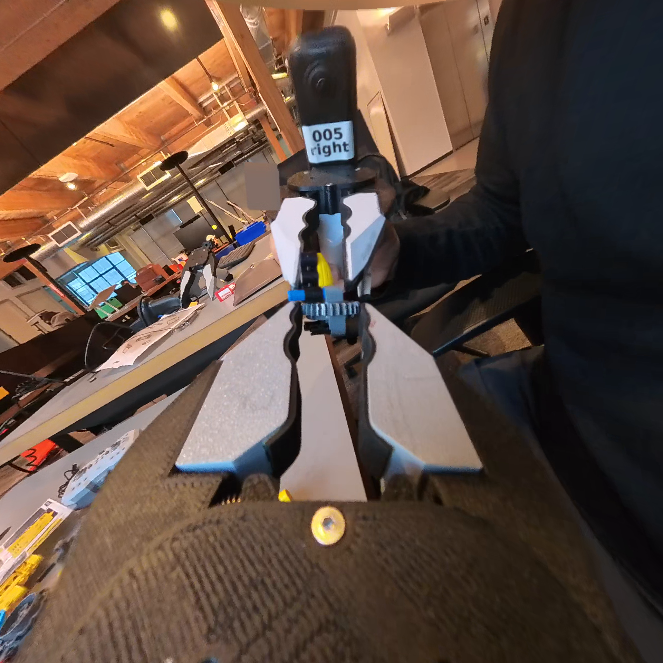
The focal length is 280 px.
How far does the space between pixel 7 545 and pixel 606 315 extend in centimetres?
73.8

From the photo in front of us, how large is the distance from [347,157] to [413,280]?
0.164m

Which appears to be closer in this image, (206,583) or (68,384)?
(206,583)

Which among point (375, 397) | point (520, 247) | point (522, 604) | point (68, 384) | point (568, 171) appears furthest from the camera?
point (68, 384)

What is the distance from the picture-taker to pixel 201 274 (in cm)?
77.7

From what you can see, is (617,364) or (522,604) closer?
(522,604)

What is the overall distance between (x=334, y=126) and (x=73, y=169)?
6.696 m

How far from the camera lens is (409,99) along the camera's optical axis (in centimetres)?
473.7

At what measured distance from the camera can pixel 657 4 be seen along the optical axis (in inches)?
3.76

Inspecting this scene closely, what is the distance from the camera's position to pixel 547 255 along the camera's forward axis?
193 mm

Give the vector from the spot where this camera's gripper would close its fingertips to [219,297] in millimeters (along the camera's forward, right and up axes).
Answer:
(472, -252, 62)

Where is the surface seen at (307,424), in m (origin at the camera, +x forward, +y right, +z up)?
(0.284, -0.024, -0.095)

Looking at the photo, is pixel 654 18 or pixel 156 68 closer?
pixel 654 18

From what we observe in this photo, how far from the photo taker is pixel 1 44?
243.0cm

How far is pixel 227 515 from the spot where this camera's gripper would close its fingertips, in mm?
114

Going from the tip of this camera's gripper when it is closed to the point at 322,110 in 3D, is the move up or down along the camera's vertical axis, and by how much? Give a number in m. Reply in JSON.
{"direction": "up", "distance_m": 0.148}

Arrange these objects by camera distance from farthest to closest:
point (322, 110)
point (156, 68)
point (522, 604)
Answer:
point (156, 68) → point (322, 110) → point (522, 604)

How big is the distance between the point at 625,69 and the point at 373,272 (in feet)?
0.651

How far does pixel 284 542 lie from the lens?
48mm

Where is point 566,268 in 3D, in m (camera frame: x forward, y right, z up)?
(0.178, 0.151, 0.040)

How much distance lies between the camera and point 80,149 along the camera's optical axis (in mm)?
4561

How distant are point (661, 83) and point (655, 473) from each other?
0.165 m

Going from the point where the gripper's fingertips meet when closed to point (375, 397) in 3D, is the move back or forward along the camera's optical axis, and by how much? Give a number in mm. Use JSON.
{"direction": "back", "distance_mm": 72}

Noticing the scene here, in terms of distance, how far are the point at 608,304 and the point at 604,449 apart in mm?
84

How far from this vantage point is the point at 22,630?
0.797 ft

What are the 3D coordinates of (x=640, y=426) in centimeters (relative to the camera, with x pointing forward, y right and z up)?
(14.1, 15.6, -4.8)

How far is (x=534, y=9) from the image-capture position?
0.502 ft
